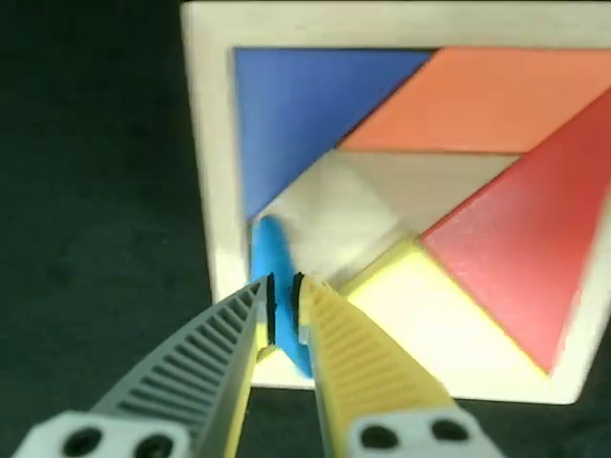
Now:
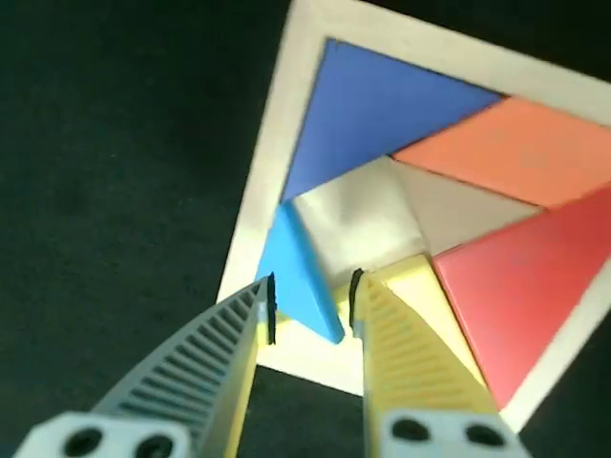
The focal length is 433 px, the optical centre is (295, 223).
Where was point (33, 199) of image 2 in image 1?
[29, 272]
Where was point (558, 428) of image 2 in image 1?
out of view
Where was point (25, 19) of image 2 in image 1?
out of view
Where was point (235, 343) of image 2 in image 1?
on the gripper
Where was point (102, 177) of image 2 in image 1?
[83, 235]
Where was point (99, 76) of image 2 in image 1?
[48, 140]
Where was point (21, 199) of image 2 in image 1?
[19, 275]
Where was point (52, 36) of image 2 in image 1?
out of view
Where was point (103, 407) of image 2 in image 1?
on the gripper
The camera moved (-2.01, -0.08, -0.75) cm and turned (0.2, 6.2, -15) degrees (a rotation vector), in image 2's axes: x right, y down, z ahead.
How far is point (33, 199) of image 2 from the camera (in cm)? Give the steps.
Match in image 1: (29, 272)
Lens distortion: small
Corrected for the turn = (29, 272) rotated by (-0.2, -6.2, 15) degrees = (-44, 195)
Parallax in x = -44 - 33 = -77 px
Pixels from centre = -44 - 295 = -339 px
Depth = (focal length * move right - pixels from centre * move ahead) / parallax = (433 * (-2.01) - (-339) * (-0.75)) / (-77) = (-870.33 - 254.25) / (-77) = -1124.58 / (-77) = 14.6 cm
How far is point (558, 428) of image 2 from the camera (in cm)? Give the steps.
Match in image 1: out of view, so can't triangulate
Depth by eye ~ 16.5 cm
